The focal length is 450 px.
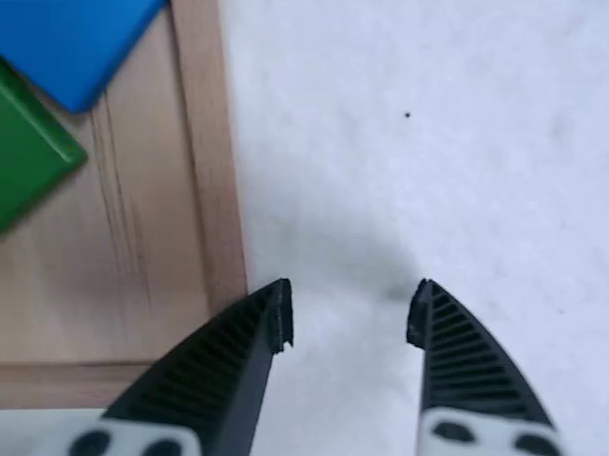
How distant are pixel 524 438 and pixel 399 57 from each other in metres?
0.082

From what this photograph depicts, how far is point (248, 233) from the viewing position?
12.1 centimetres

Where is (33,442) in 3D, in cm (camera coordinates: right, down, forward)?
(-8.8, 7.0, 14.7)

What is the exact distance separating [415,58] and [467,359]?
68mm

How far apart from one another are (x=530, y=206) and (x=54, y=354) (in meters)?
0.140

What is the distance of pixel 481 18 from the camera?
102 millimetres

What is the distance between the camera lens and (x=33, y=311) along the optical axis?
0.130 metres

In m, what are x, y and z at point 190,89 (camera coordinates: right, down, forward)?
(-0.026, -0.031, 0.104)

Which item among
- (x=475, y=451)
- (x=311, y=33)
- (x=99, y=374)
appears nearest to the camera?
(x=475, y=451)

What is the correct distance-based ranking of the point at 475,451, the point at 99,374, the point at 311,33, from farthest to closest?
the point at 99,374 → the point at 311,33 → the point at 475,451

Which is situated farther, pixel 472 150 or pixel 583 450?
pixel 583 450

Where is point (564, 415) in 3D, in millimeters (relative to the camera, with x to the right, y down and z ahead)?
(80, 58, 137)

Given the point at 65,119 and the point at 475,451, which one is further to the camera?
the point at 65,119

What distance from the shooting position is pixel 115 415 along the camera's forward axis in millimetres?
80

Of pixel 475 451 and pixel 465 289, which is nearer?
pixel 475 451

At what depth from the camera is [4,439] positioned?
147 millimetres

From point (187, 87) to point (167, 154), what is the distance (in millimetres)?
18

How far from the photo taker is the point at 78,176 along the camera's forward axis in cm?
11.6

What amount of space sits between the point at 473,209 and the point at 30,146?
0.109m

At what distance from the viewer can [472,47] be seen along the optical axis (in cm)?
10.4

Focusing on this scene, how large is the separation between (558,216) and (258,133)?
8.0cm

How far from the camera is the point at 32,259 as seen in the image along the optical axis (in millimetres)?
124

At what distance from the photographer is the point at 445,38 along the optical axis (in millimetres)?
104
